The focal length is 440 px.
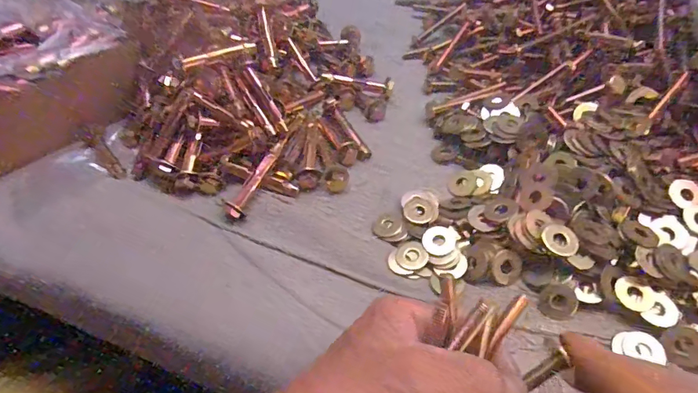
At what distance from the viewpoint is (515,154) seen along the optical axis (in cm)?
31.7

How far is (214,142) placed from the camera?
0.331 metres

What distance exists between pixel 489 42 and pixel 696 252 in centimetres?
23.2

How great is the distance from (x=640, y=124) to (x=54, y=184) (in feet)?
1.423

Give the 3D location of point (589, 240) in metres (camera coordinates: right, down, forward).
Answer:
(0.146, 0.027, 0.267)

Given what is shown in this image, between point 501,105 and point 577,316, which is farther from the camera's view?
point 501,105

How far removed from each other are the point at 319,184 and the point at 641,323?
8.63 inches

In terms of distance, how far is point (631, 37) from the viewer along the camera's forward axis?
13.39 inches

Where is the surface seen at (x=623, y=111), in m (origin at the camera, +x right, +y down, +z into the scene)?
(0.190, -0.059, 0.306)

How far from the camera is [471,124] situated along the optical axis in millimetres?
343

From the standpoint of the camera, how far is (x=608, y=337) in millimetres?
252

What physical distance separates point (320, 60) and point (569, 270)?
0.932 ft

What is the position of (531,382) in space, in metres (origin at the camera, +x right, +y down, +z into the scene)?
(0.081, 0.082, 0.196)

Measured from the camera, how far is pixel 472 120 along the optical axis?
13.53 inches

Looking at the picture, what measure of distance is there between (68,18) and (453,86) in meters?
0.318

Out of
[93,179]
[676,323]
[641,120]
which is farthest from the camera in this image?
[93,179]

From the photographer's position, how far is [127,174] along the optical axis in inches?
13.63

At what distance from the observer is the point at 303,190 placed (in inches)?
12.90

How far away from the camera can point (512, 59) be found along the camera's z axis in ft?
1.251

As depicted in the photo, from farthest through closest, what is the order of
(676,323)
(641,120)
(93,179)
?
1. (93,179)
2. (641,120)
3. (676,323)

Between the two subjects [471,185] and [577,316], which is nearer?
[577,316]

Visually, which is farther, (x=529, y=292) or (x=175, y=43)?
(x=175, y=43)

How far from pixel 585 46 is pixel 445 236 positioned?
0.198 meters
